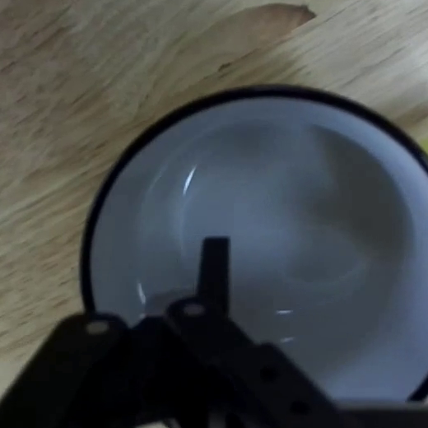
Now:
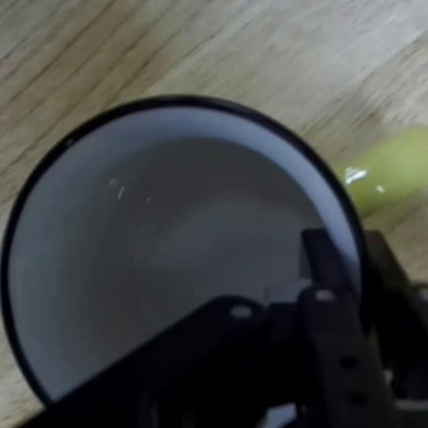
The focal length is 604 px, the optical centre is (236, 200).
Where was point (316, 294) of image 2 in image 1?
on the gripper
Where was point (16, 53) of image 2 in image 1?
out of view
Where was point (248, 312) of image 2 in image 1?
on the gripper
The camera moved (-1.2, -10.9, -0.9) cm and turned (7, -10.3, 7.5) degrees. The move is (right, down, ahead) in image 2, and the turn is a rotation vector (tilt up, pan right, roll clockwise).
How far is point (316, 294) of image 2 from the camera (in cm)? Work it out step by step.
Same point in image 1: it moves with the camera, so can't triangulate
Estimated depth ≈ 12.8 cm
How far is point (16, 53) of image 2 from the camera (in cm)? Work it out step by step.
Same point in image 1: out of view, so can't triangulate
Estimated depth ≈ 25.6 cm
